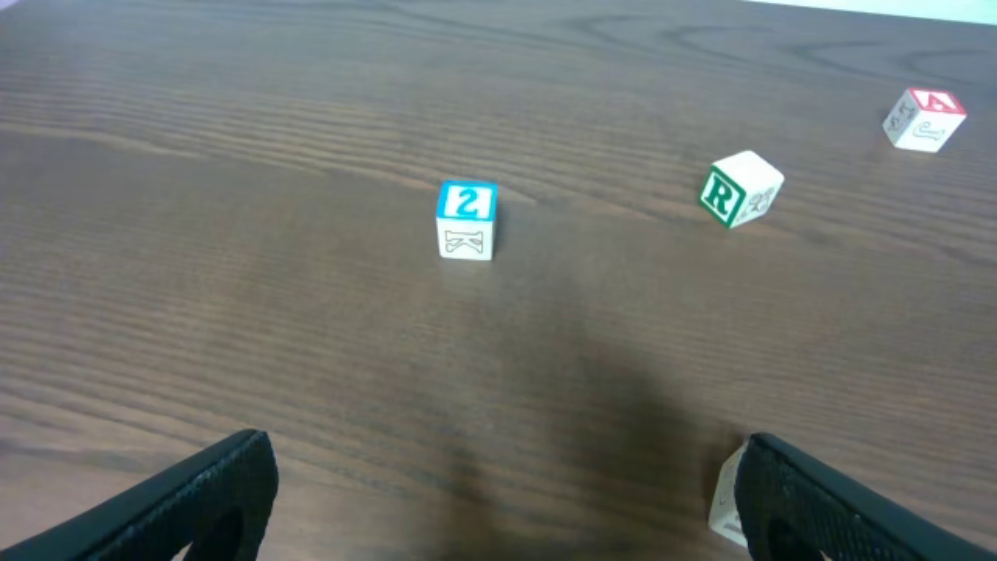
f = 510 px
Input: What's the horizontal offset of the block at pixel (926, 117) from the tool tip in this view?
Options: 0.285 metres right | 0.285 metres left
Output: 0.285 metres right
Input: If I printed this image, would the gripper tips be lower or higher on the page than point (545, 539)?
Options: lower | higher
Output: higher
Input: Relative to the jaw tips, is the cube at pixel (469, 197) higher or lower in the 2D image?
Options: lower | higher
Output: higher
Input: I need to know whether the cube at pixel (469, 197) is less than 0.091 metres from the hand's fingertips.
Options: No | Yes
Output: No
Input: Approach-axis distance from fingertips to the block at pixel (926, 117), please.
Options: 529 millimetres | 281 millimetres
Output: 281 millimetres
